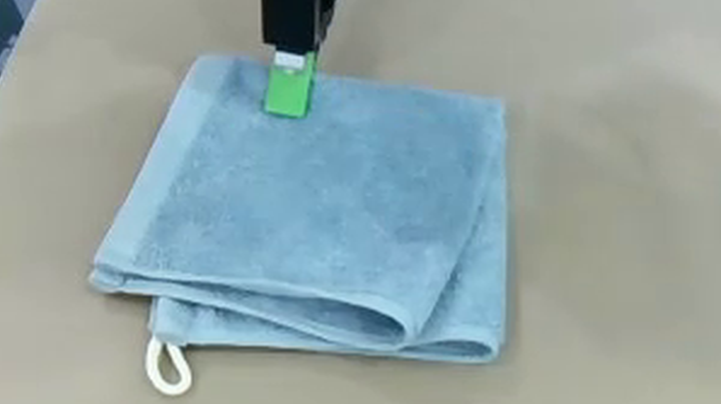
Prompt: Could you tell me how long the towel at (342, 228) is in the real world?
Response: Around 19.5 cm, longest side.

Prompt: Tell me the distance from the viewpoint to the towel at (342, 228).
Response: That's 44.8 cm.

